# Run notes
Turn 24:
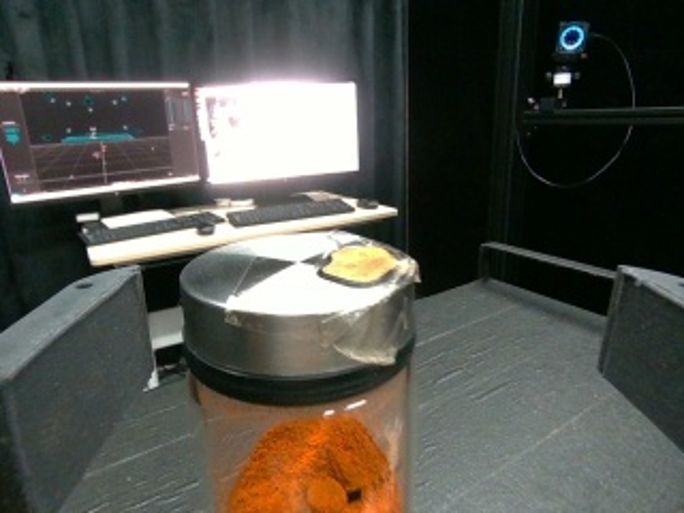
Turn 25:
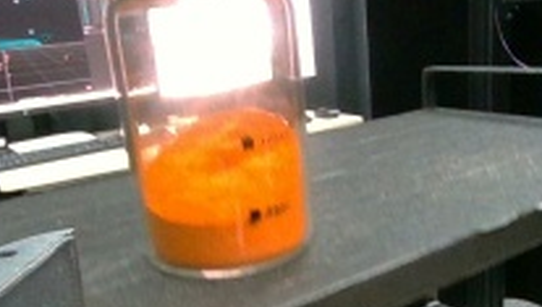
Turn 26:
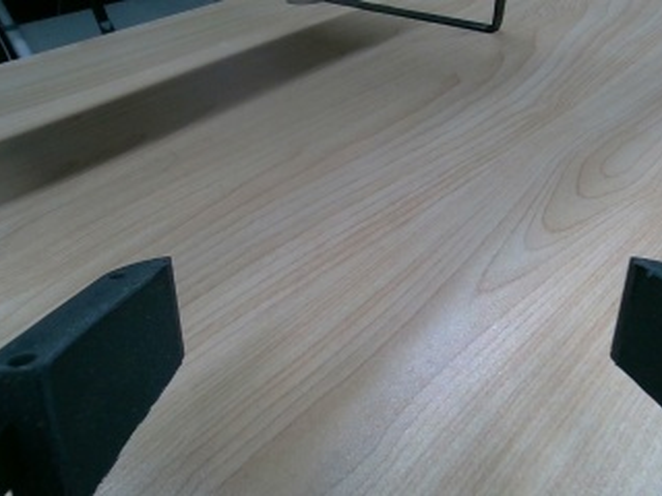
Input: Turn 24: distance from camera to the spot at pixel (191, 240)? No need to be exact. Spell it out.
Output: One hundred fifty-two centimetres.
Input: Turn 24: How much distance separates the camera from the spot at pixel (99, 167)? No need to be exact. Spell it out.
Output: One hundred seventy-eight centimetres.
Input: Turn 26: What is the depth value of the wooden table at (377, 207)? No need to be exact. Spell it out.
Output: Twelve centimetres.
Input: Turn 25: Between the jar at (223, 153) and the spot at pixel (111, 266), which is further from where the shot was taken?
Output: The spot at pixel (111, 266).
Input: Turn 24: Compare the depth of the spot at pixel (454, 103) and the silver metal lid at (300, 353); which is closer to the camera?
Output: The silver metal lid at (300, 353).
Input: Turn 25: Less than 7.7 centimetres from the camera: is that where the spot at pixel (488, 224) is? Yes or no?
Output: No.
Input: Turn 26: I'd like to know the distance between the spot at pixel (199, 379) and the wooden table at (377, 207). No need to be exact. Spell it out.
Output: Six centimetres.
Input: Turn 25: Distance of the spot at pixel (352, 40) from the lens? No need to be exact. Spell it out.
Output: Two hundred thirty-seven centimetres.
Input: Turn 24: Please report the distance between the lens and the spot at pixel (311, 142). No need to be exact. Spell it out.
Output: One hundred ninety-six centimetres.
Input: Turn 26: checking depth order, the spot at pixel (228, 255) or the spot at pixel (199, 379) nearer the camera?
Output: The spot at pixel (199, 379).
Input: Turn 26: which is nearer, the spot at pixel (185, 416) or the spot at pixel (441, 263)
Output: The spot at pixel (185, 416).
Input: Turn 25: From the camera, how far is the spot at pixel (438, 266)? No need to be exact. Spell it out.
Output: Seventeen centimetres.
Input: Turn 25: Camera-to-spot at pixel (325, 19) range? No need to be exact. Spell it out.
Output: Two hundred thirty-three centimetres.
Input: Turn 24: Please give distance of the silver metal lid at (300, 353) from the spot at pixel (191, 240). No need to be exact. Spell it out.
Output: One hundred fifty-two centimetres.
